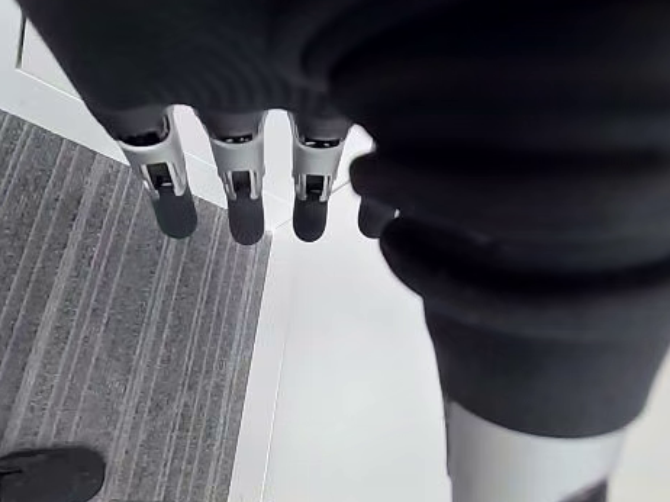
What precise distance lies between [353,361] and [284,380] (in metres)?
0.130

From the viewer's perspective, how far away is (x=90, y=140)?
585mm

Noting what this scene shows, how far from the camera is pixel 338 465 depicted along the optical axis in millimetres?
452

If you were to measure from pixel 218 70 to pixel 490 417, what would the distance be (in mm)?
62

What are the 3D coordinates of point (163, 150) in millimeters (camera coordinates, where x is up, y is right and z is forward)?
(30, -51, 131)

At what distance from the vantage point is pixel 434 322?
6.8cm

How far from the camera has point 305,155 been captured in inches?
5.53

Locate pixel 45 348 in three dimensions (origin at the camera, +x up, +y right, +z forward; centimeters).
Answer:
(-11.3, -33.5, 50.7)

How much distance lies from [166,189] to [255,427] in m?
0.506

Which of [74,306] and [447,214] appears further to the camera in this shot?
[74,306]

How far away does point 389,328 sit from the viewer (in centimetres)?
45.6

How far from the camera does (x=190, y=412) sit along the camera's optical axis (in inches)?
22.81

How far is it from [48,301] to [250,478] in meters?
0.329

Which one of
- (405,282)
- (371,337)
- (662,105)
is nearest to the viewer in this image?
(662,105)

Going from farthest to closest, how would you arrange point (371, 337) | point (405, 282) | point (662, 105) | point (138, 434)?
point (138, 434) → point (371, 337) → point (405, 282) → point (662, 105)

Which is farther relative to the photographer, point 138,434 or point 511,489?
point 138,434

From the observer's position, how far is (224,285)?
64.9 cm

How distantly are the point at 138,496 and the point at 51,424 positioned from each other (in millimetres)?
135

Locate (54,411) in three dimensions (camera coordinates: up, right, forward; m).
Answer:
(-0.183, -0.320, 0.497)

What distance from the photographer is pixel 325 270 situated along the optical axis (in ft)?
1.902

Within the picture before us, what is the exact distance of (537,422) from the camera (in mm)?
56

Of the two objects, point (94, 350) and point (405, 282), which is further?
point (94, 350)
